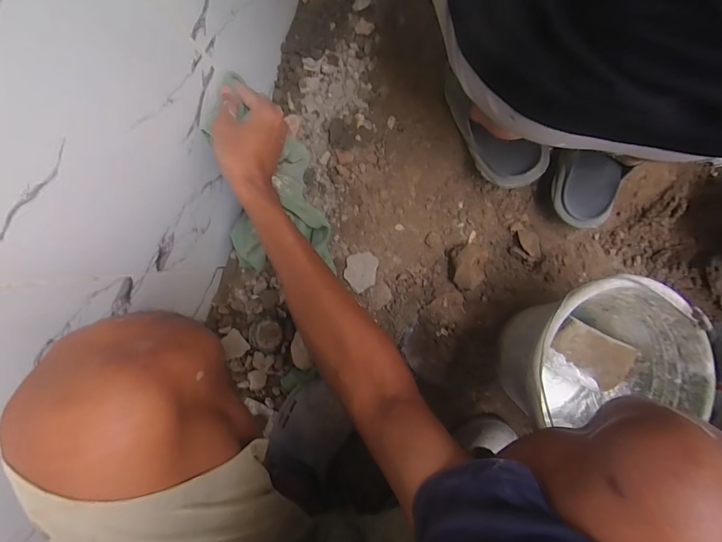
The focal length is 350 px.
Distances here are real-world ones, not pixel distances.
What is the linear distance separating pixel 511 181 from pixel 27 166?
1.760 feet

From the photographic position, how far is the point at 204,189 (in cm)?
47.0

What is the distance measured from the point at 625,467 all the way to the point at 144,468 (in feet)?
0.903

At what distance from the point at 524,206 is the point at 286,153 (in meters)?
0.394

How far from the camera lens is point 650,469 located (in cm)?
20.0

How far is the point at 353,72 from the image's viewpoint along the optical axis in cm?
60.0

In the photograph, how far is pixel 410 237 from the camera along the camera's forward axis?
0.607 m

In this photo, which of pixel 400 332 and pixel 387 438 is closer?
pixel 387 438

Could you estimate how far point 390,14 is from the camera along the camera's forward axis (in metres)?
0.594

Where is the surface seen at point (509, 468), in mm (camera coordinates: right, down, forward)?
(104, 139, 249)

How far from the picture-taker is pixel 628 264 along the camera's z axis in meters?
0.597

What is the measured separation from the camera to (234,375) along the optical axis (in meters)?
0.591

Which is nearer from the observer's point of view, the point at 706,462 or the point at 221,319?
the point at 706,462

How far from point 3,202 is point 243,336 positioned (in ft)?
1.258

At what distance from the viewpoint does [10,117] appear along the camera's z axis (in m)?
0.230

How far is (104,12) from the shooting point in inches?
10.49

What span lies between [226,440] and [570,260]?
55.9 cm

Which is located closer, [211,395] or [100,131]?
[211,395]

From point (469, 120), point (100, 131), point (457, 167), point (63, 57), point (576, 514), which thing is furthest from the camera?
point (457, 167)

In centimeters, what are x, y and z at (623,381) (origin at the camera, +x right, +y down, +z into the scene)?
(38.4, 16.2, 51.8)

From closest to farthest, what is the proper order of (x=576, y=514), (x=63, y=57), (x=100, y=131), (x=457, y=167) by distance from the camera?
(x=576, y=514) < (x=63, y=57) < (x=100, y=131) < (x=457, y=167)

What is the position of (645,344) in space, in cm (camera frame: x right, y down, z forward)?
(40.1, 10.4, 50.0)

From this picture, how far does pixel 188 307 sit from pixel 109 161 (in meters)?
0.266
